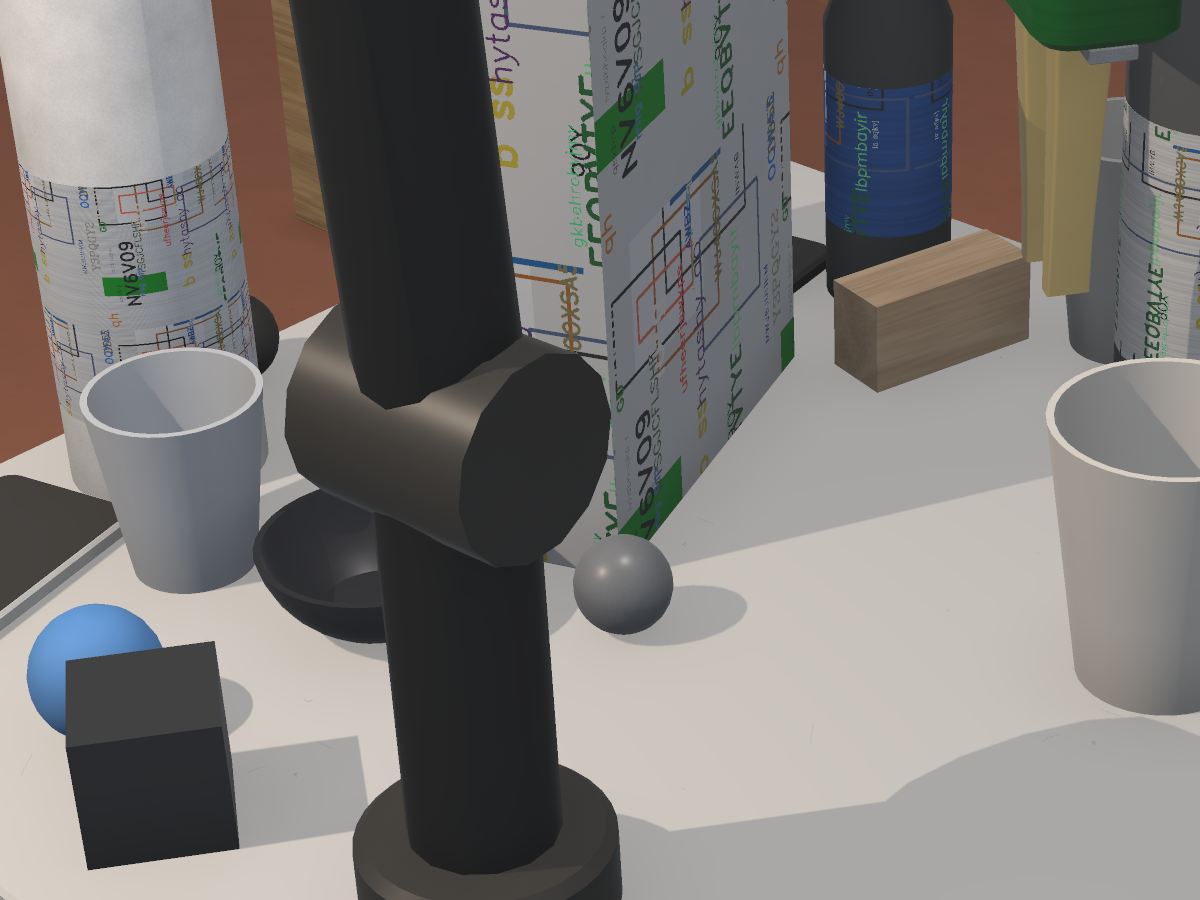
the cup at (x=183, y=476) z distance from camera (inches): 46
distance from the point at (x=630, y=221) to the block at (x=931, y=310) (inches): 9
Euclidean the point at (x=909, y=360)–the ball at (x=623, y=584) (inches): 10
